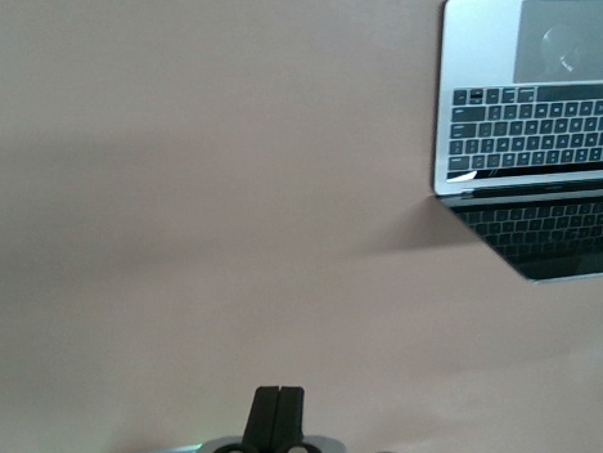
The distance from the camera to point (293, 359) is 634 millimetres.
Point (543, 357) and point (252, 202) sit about 471 millimetres from each other.
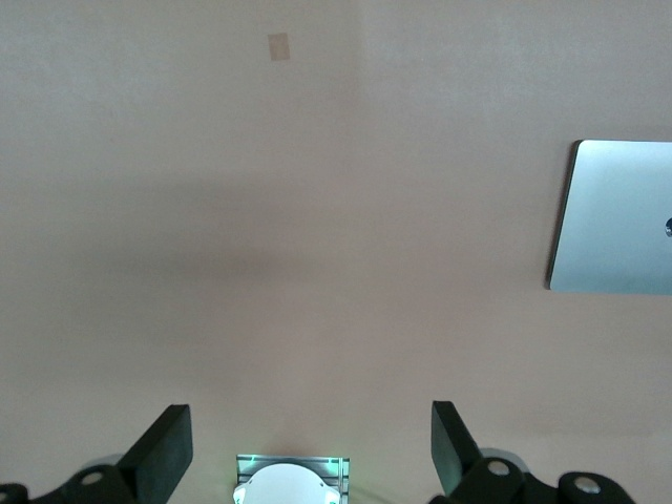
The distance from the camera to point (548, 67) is 493 millimetres.
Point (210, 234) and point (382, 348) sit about 306 millimetres from each other.
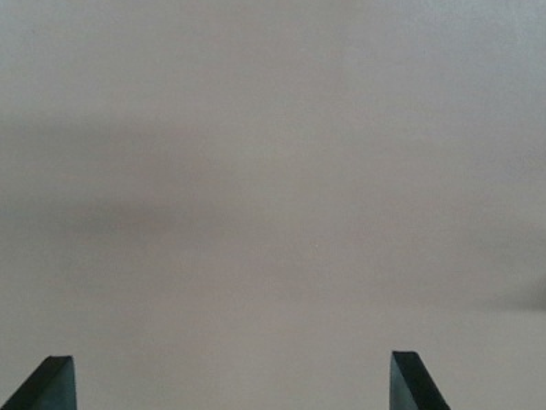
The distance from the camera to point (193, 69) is 537 millimetres.
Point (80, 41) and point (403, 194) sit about 373 millimetres from each other.
